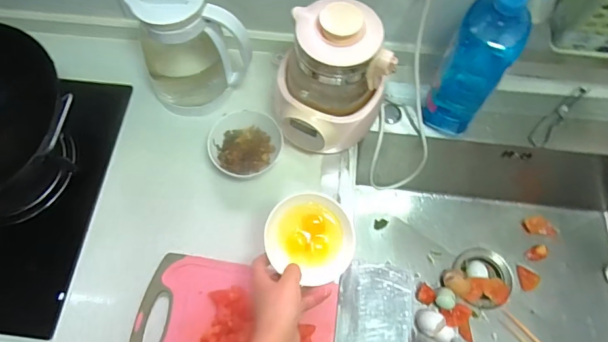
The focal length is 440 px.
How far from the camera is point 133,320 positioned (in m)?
0.594

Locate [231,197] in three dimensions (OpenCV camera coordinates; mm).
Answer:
(-112, 41, 672)

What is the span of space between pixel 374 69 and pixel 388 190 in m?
0.367

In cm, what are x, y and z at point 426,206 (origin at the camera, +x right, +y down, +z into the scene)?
(24.5, 7.0, 88.7)

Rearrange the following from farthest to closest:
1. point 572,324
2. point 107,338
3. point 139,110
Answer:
point 572,324 → point 139,110 → point 107,338

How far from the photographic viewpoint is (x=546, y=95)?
0.751 metres

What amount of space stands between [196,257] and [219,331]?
10.8 centimetres

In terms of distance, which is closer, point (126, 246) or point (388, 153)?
point (126, 246)

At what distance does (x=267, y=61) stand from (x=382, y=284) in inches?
16.60

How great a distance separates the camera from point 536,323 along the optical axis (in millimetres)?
810

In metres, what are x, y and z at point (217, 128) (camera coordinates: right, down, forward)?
(-0.137, -0.067, 0.679)

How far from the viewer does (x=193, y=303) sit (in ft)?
1.980

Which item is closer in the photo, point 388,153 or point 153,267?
point 153,267

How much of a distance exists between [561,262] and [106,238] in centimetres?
81.2

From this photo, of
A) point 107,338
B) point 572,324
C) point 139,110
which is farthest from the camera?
point 572,324

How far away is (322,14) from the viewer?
54.0cm

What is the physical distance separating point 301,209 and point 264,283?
0.399 ft

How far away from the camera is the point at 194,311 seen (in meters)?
0.601

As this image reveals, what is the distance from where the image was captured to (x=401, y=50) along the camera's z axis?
29.83 inches

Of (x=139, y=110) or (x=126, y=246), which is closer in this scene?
(x=126, y=246)

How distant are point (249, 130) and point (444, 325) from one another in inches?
18.72

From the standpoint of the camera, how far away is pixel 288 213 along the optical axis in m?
0.583

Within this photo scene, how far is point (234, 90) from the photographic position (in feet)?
2.471
